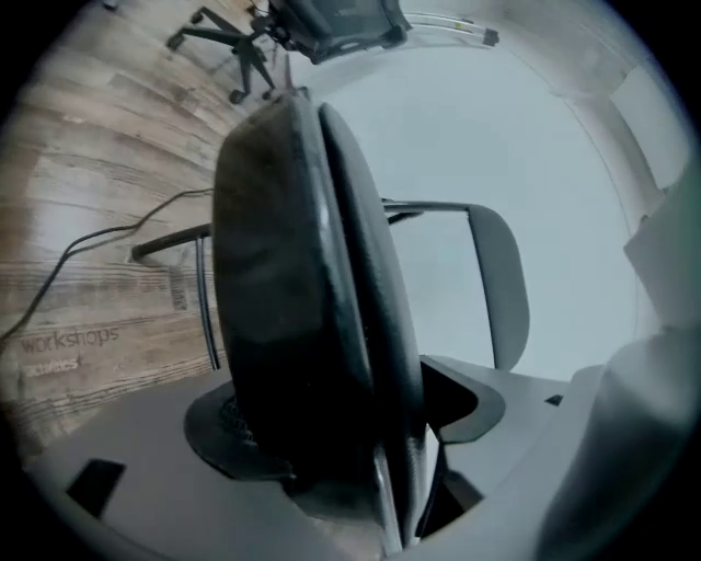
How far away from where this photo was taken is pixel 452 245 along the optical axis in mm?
628

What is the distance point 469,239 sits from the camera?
1.986ft

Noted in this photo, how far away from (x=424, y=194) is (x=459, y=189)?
167mm

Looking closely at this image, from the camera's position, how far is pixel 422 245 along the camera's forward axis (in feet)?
2.183

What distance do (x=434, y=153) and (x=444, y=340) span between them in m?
0.872

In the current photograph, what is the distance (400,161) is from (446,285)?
2.013ft

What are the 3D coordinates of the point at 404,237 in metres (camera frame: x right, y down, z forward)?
(0.235, -0.178, 0.684)

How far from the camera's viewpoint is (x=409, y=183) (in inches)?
26.54

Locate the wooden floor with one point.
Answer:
[82,197]

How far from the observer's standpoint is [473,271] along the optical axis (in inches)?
24.02

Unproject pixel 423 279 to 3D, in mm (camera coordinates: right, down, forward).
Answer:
(312, 6, 674)

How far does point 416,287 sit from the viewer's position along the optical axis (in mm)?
683

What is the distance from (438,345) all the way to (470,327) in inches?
6.51

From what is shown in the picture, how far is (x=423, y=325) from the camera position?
2.251 ft

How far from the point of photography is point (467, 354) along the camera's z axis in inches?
25.05
